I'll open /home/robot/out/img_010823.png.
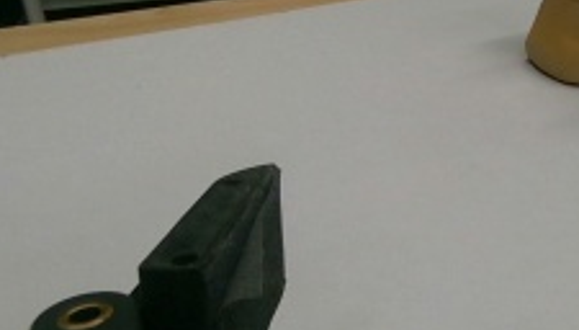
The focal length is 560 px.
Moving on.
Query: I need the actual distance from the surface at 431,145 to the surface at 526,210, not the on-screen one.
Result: Estimated: 0.069 meters.
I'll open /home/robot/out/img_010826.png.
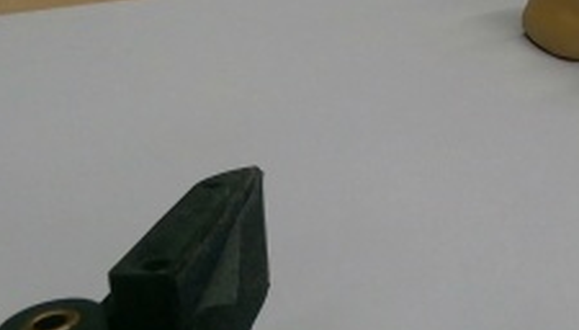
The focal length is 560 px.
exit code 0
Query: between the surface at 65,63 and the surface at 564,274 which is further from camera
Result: The farther one is the surface at 65,63.
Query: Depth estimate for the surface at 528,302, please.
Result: I'd say 0.203 meters.
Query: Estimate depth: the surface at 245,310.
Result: Looks like 0.090 meters.
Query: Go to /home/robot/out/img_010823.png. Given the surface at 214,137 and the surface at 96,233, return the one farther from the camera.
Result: The surface at 214,137 sits farther back.
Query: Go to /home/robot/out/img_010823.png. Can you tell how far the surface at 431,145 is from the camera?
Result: The camera is 0.310 meters from the surface at 431,145.
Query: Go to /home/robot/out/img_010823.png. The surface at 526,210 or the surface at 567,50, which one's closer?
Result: Looks like the surface at 526,210.
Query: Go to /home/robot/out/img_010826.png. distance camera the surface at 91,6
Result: Somewhere near 0.404 meters.
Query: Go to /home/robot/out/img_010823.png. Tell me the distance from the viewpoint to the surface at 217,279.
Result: About 0.073 meters from the camera.
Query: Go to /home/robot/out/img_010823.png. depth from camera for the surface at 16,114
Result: Estimated at 0.325 meters.
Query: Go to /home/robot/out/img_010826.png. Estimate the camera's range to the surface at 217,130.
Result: 0.291 meters or so.
